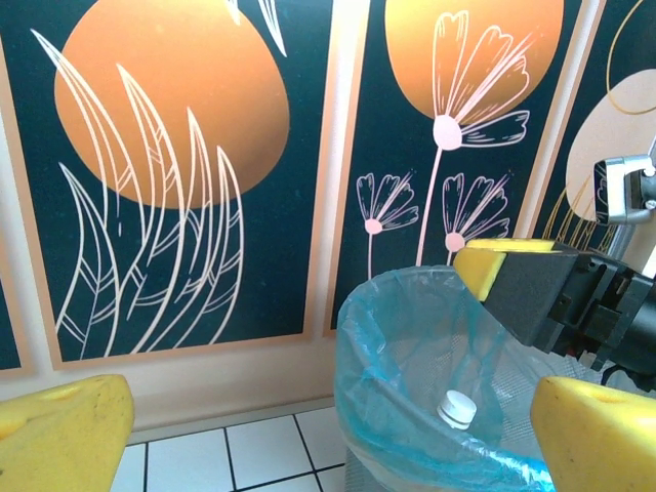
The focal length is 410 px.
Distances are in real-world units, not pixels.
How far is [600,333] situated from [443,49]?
0.401 metres

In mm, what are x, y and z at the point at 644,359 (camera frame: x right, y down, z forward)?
(187, 65, 236)

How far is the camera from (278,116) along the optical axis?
463 millimetres

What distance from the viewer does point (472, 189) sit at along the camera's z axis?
60.0cm

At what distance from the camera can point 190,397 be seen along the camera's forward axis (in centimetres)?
57.5

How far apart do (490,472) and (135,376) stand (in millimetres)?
464

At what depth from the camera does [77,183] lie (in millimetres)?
421

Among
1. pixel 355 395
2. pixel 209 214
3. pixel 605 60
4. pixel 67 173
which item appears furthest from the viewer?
pixel 605 60

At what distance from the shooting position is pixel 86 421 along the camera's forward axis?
7.8 cm

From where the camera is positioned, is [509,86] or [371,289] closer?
[371,289]

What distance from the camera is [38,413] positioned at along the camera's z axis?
0.072 m

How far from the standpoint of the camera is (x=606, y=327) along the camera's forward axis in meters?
0.221

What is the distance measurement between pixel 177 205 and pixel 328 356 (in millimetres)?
326

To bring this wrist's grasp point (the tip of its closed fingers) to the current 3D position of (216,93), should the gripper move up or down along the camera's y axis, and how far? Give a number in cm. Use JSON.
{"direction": "up", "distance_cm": 19.9}

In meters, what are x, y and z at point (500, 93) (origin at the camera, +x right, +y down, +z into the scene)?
(0.239, -0.211, 0.550)

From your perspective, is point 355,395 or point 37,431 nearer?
point 37,431

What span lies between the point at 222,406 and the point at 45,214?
1.161ft

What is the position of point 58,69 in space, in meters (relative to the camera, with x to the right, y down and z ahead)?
(-0.251, -0.168, 0.377)

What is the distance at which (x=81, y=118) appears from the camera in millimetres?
399

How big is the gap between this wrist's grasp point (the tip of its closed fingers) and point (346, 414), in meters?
0.227

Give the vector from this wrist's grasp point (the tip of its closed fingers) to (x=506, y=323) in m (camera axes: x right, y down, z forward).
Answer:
(0.107, 0.011, 0.149)

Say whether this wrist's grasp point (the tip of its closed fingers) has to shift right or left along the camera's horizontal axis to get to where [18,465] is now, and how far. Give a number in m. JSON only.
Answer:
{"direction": "left", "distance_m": 0.049}

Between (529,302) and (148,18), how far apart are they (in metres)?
0.412

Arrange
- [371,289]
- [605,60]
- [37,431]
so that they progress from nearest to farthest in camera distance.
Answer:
1. [37,431]
2. [371,289]
3. [605,60]

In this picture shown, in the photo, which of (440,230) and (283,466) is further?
(440,230)

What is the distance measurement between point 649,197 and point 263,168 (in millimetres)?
367

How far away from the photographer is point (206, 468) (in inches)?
19.72
